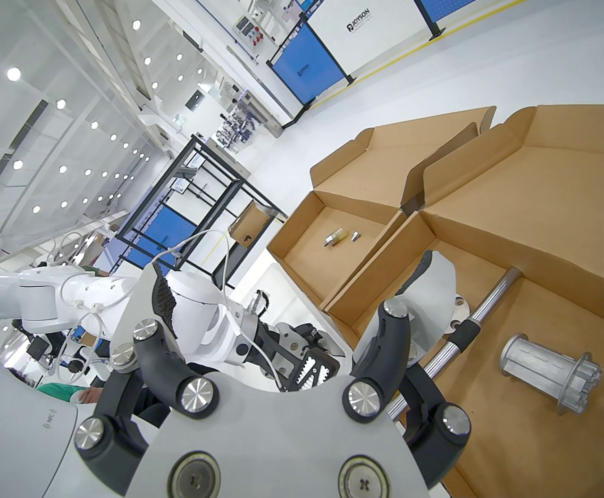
(1) how far away is the metal rod seen at (477, 314) from the camera in this shot
Give it in centimeters. Answer in JSON.
Solution: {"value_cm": 23.9}
(2) Depth of the spot at (474, 258) from the viewer in centimeters? Answer in JSON.
Solution: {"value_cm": 29.3}
(3) the spot at (465, 195) vs the spot at (71, 130), which is further away
Answer in JSON.
Solution: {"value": "spot at (71, 130)"}
(4) Which has the larger distance to the camera, the spot at (311, 376) or the spot at (170, 59)? Answer in JSON.
Solution: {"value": "spot at (170, 59)"}
(5) The spot at (365, 58) or the spot at (471, 21), farther from camera? Answer in JSON.
Solution: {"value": "spot at (365, 58)"}
